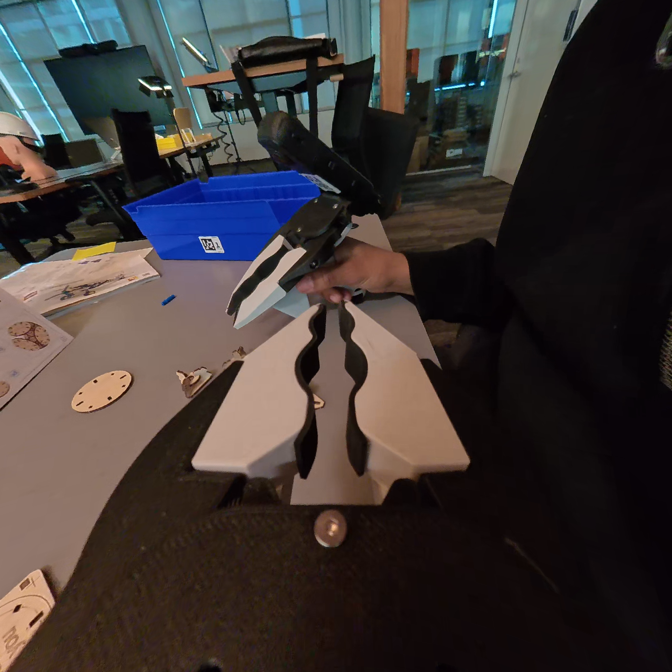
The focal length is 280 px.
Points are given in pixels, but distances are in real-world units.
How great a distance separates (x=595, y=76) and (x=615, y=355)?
0.14 meters

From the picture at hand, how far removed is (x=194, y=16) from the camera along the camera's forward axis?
488.6cm

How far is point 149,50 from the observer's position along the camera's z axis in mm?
4968

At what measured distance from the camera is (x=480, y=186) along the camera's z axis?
314.9cm

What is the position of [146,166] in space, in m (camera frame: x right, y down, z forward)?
(-1.365, -1.222, 2.031)

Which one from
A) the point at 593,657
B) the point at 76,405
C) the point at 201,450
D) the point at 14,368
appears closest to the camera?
the point at 593,657

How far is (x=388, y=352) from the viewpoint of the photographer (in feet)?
0.33

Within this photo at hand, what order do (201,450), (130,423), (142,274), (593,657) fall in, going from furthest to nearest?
(142,274) → (130,423) → (201,450) → (593,657)

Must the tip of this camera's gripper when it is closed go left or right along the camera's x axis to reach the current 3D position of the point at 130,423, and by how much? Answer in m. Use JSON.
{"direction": "left", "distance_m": 0.184}

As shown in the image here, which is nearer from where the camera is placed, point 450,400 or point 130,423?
point 450,400

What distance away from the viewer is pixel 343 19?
4.60 m

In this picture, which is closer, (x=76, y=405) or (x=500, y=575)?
(x=500, y=575)

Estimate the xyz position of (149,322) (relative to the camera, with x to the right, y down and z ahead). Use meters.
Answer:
(-0.253, -0.019, 0.382)

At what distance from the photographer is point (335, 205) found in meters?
0.27

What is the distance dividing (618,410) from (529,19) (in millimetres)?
4081

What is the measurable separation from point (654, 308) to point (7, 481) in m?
0.43

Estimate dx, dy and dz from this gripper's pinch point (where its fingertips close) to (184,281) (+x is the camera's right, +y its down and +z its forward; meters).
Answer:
(-0.251, -0.075, 0.315)

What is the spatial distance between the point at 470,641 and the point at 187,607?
41 mm

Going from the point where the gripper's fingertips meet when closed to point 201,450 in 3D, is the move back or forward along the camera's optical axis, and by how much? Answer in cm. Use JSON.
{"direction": "back", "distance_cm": 8.5}

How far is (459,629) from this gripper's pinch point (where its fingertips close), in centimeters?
12.7

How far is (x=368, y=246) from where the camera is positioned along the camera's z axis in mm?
309

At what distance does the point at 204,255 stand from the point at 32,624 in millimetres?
483

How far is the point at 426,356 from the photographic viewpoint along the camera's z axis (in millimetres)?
278

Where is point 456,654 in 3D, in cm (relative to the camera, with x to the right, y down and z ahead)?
(1.6, 4.3, 3.8)

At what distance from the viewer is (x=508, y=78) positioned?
2.89 m

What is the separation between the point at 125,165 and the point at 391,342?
245.7 centimetres

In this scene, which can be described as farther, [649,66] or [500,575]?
[649,66]
